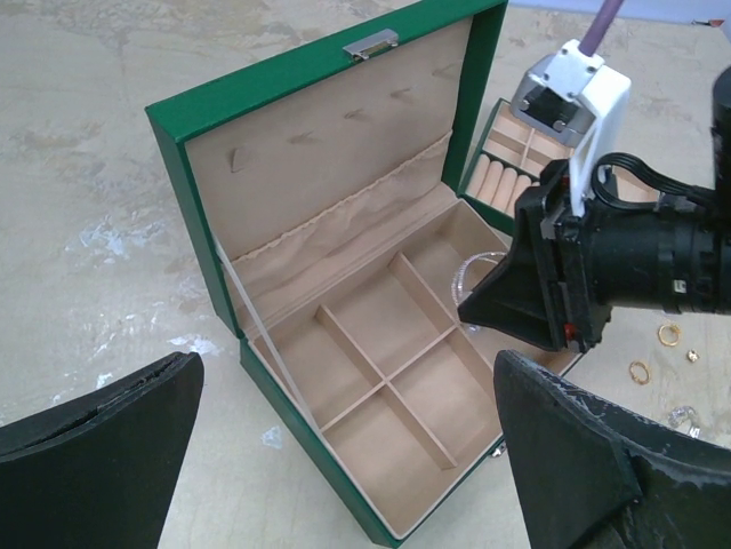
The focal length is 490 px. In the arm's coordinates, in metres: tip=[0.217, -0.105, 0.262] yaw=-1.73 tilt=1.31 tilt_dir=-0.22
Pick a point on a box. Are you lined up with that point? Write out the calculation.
Box: pixel (303, 412)
Where the gripper would land, going straight down: (287, 461)
Error right in the picture ≈ 0.004 m
Error up in the picture ≈ 0.024 m
Picture right, in the arm's axes = (cos(yaw), sin(yaw)) = (cos(-1.73), sin(-1.73)) = (-0.159, -0.987)
Picture up, in the arm's axes = (-sin(yaw), cos(yaw)) = (0.987, -0.159)
Move = error right × picture right + error up × picture up = 0.004 × (-0.159, -0.987) + 0.024 × (0.987, -0.159) = (0.023, -0.008) m
New position = tip + move = (0.217, -0.105) + (0.023, -0.008) = (0.240, -0.113) m
Distance to move = √(0.023² + (-0.008)²) = 0.024 m
Lined up (within 0.02 m)? 0.024 ≥ 0.02, so no
